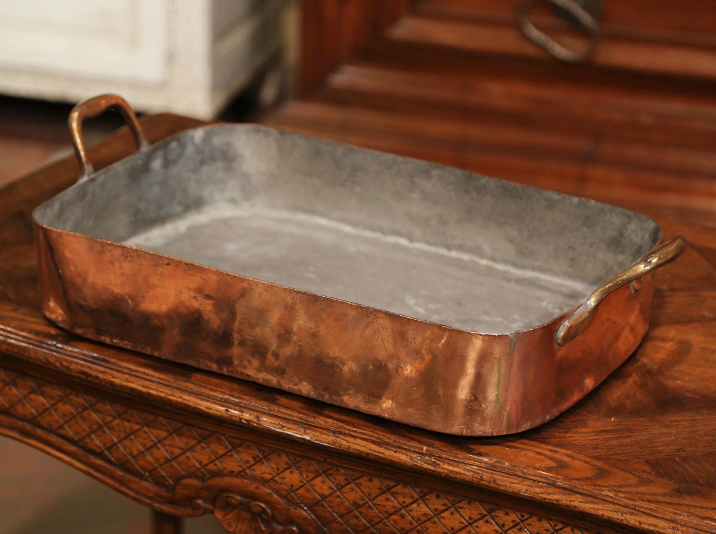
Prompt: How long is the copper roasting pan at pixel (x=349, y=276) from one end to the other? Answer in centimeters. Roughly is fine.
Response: ~58 cm

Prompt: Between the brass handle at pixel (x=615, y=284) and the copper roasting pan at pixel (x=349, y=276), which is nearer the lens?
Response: The brass handle

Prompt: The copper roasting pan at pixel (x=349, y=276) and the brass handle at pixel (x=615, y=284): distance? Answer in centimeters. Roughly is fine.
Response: ~33 cm

